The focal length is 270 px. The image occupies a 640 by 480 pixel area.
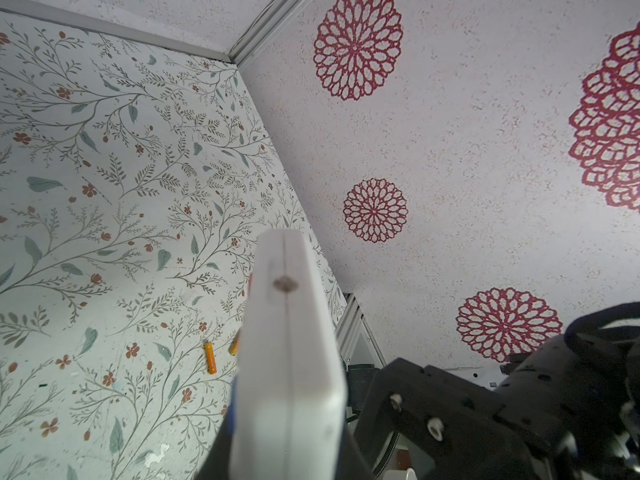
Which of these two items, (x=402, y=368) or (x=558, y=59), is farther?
(x=558, y=59)

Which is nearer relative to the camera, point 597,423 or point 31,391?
point 597,423

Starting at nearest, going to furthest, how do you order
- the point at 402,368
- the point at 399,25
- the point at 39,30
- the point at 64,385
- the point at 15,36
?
1. the point at 402,368
2. the point at 64,385
3. the point at 15,36
4. the point at 39,30
5. the point at 399,25

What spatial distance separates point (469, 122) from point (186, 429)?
746 mm

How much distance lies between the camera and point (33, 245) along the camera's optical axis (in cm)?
25.5

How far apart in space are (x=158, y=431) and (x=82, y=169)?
0.329m

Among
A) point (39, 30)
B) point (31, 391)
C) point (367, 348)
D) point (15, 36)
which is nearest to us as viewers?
point (31, 391)

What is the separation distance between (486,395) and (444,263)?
25.97 inches

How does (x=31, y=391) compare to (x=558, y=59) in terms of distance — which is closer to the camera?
(x=31, y=391)

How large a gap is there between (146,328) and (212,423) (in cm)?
16.1

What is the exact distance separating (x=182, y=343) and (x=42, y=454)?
165mm

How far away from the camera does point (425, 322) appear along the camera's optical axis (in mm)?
828

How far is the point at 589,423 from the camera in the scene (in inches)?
6.02

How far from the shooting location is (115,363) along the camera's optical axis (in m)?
0.291

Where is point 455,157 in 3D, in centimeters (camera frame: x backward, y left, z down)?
(-66.1, -30.4, -17.7)

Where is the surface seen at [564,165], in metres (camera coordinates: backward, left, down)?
(-0.602, -0.478, -0.139)

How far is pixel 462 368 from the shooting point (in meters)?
0.821

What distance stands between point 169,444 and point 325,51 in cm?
79.3

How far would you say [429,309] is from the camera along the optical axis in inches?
31.88

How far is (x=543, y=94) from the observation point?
0.574 m

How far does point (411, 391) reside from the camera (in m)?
0.137

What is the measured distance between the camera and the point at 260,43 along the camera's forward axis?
70.0cm

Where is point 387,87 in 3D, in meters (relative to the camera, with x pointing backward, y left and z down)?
(-0.656, -0.153, -0.336)
